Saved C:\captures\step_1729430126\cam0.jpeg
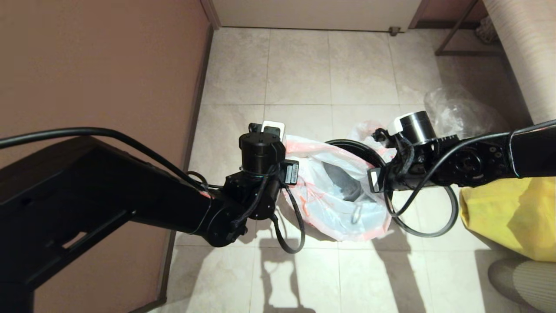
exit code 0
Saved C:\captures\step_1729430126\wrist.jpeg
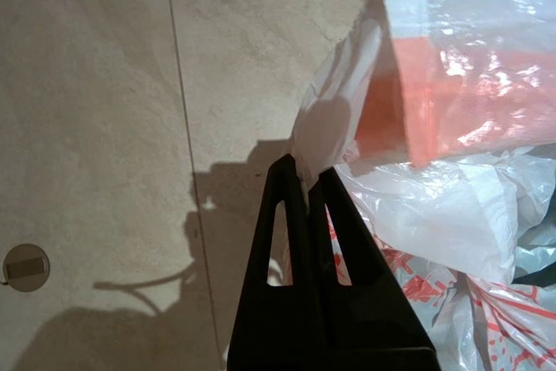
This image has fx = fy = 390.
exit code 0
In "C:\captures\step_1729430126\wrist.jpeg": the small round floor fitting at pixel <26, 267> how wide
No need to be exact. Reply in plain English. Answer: Something like 6 cm.
